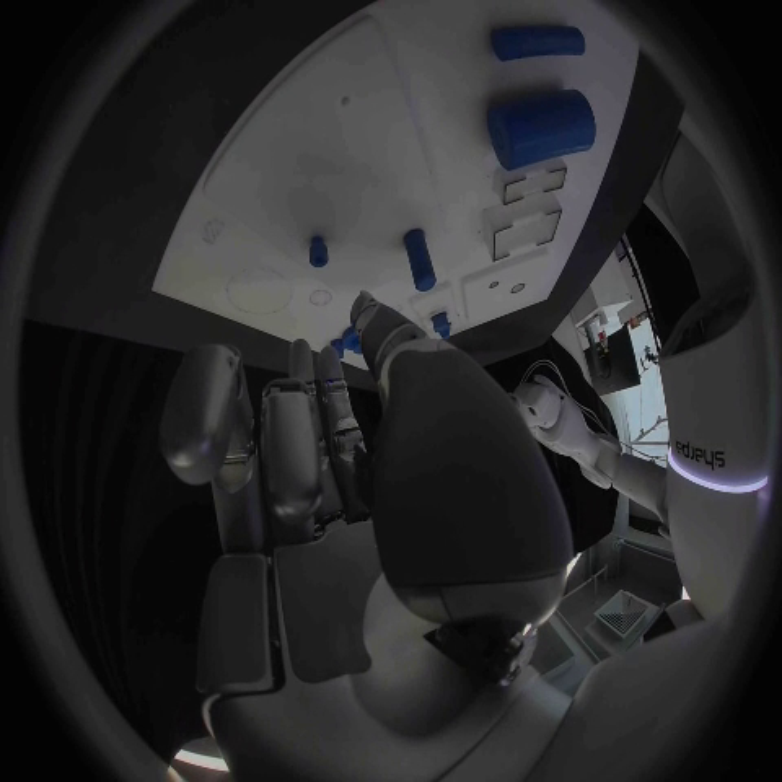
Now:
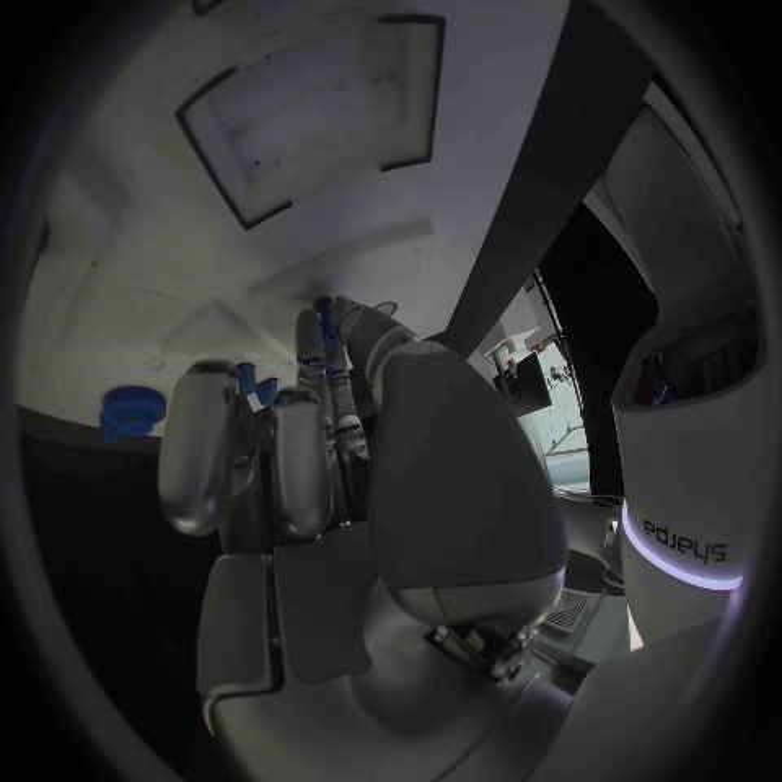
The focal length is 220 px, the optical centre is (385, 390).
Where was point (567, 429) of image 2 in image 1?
[657, 418]
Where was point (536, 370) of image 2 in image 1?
[627, 346]
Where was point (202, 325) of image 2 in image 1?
[438, 289]
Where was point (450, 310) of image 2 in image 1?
[551, 287]
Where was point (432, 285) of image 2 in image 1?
[542, 274]
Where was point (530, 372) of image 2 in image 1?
[621, 347]
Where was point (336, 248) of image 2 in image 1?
[507, 261]
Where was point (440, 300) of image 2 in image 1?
[546, 281]
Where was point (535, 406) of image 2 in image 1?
[624, 384]
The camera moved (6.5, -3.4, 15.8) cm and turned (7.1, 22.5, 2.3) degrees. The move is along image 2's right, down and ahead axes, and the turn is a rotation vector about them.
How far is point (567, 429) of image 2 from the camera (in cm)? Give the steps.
Same point in image 1: (657, 418)
Lens distortion: too large to triangulate
Depth ≈ 268.4 cm
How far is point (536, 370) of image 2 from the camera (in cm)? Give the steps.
Same point in image 1: (627, 346)
Lens distortion: too large to triangulate
Depth ≈ 143.7 cm
